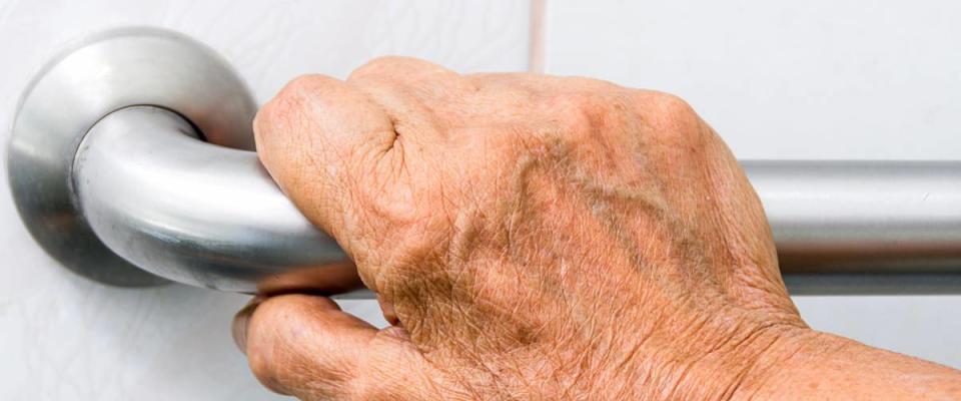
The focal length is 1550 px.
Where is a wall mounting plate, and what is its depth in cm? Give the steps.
Pixel: (95, 98)
Edges: (25, 225), (195, 42)
Span in the image = sqrt((195 - 25)**2 + (225 - 42)**2) = 250 px
Actual span ~ 7.0 cm
Depth = focal length * actual span / span in the image = 1550 * 7.0 / 250 = 43.4 cm
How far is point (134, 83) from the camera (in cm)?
43.3
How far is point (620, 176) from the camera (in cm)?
39.1
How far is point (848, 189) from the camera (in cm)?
40.4
